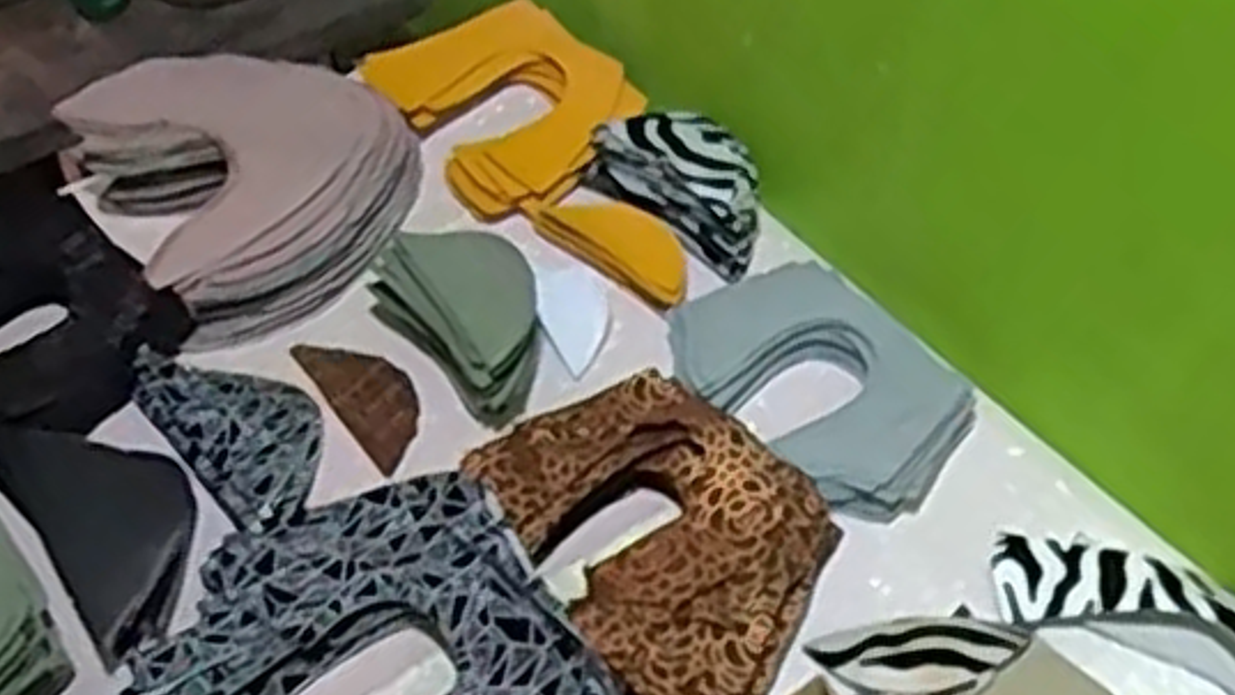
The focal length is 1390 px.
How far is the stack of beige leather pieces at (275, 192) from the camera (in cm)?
85.3
